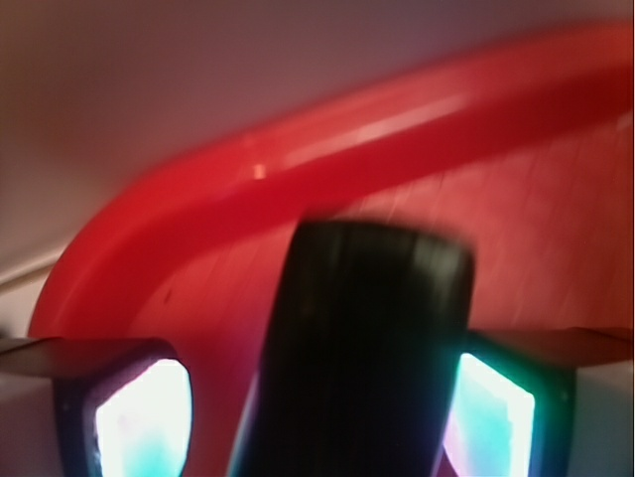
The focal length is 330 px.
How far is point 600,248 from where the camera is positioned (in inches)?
2.63

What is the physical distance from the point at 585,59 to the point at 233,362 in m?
0.10

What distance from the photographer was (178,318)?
79 millimetres

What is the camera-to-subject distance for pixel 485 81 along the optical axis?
6.6 cm

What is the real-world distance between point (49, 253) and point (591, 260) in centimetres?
14.5

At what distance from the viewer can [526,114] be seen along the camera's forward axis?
0.221ft

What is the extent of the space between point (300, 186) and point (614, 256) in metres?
0.07

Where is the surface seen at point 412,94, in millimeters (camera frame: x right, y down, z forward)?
(23, -31, 68)

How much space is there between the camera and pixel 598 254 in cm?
6.7

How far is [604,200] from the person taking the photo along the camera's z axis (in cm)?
6.8

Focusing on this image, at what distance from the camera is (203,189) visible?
72 millimetres

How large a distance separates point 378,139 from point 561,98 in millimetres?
42

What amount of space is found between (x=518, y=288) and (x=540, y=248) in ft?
0.03

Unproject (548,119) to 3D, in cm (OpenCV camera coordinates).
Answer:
(5.5, -2.7, 6.8)

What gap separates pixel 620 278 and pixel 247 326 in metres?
0.09

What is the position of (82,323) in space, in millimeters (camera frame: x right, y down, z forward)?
(-51, 19, 73)

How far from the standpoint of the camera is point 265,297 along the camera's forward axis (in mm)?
77

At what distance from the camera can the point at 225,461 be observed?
7.3 centimetres
